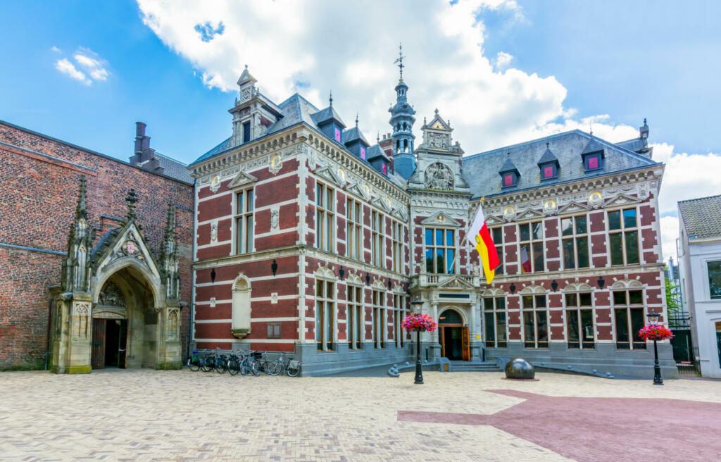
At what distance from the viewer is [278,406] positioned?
11336 millimetres

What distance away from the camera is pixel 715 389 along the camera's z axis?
18.4m

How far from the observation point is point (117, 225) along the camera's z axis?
2150 cm

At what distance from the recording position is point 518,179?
30719 mm

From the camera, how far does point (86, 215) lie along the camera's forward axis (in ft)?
60.5

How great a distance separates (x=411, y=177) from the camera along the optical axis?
3034 centimetres

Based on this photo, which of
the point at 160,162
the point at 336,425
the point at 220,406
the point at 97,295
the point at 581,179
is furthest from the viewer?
the point at 160,162

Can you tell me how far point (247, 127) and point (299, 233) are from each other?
7.17m

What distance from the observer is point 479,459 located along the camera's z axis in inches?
287

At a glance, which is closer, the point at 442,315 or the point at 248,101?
the point at 248,101

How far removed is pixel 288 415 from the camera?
33.0 feet

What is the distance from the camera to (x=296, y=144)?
21.0m

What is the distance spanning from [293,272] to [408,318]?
17.3 ft

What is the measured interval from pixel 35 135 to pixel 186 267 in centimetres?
882

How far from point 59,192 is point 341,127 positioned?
520 inches

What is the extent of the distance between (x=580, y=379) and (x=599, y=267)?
7.84m

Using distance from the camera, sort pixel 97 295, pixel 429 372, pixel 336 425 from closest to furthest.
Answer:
pixel 336 425, pixel 97 295, pixel 429 372

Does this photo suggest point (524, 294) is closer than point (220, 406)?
No

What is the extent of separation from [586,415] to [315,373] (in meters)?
11.1

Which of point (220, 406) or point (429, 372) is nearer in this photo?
point (220, 406)

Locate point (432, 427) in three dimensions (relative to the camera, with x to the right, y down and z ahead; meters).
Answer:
(1.45, 3.95, 9.43)

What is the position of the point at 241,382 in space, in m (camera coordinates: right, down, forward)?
(-4.13, 5.25, 16.25)

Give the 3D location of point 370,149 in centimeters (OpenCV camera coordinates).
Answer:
(60, -516, 2981)
